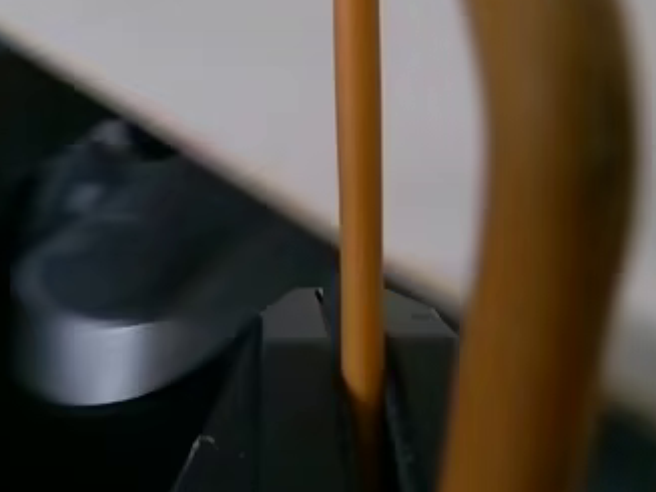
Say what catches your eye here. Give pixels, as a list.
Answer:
- golden wire [358,161]

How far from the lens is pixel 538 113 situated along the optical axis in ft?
0.242

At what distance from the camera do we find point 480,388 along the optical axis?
6.7cm

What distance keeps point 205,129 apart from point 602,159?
3.98 inches

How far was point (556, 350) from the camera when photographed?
0.217 feet

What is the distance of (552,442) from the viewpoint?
65mm

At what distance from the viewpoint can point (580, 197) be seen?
0.070m

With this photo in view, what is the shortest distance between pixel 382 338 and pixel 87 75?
0.127 metres

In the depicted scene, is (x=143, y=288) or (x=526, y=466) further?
(x=143, y=288)

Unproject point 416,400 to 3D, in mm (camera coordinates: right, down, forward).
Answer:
(8, 14, 71)

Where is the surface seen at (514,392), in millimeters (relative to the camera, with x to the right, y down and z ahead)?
(15, 12, 66)

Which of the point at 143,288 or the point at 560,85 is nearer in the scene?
the point at 560,85

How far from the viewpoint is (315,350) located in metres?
0.075

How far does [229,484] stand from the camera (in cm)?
6.4

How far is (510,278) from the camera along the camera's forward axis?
6.8 centimetres
